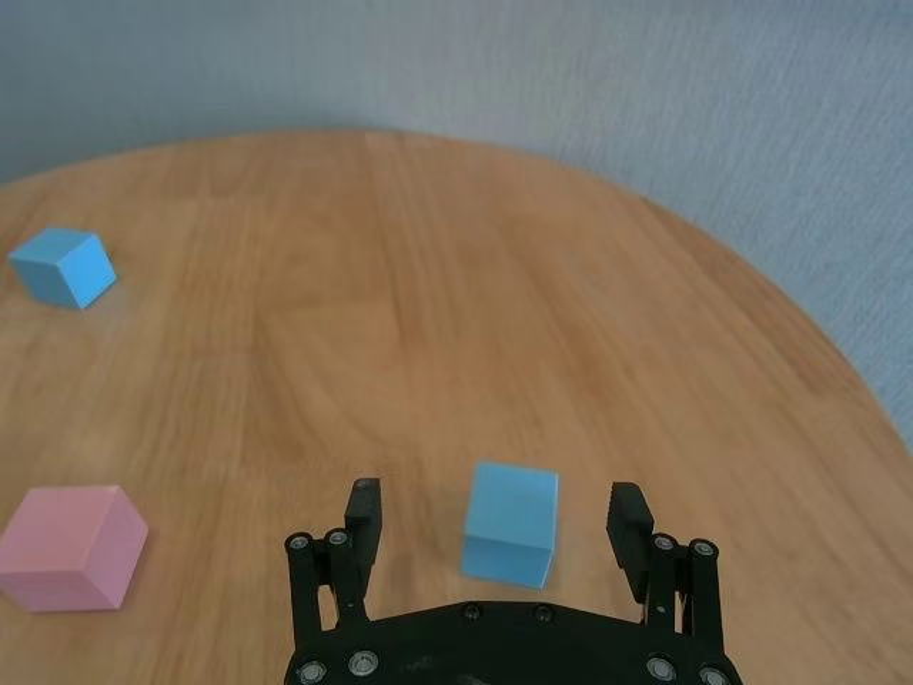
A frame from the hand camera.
From the image, estimate how long the light blue cube @ [511, 520] really is.
=> Probably 4.1 centimetres.
Before I do anything, I need to know how wide the light blue cube @ [511, 520] is.
=> 2.9 centimetres
Estimate how far from the lens the pink cube @ [72, 543] is.
=> Somewhere near 17.7 centimetres.
